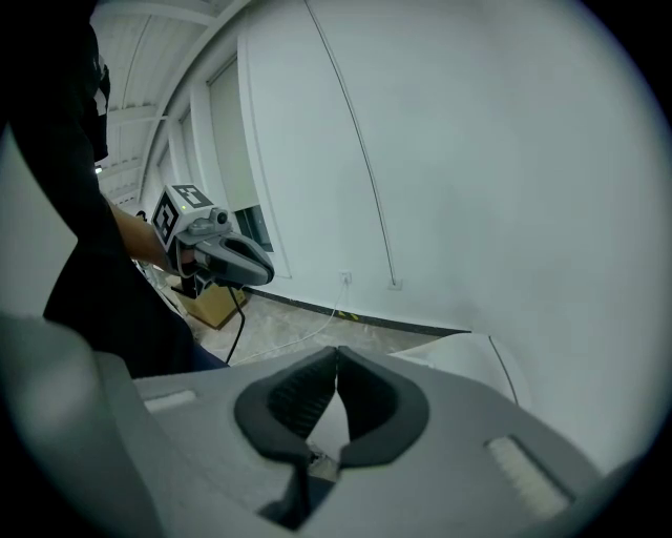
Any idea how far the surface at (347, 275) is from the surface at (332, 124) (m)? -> 0.949 m.
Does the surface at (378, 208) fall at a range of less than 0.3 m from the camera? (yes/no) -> No.
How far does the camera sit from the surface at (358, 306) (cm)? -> 121.4 cm.
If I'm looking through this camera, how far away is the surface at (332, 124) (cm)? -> 69.0 cm.
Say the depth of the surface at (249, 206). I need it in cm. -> 140.8 cm.
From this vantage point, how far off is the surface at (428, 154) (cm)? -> 60.0 cm.
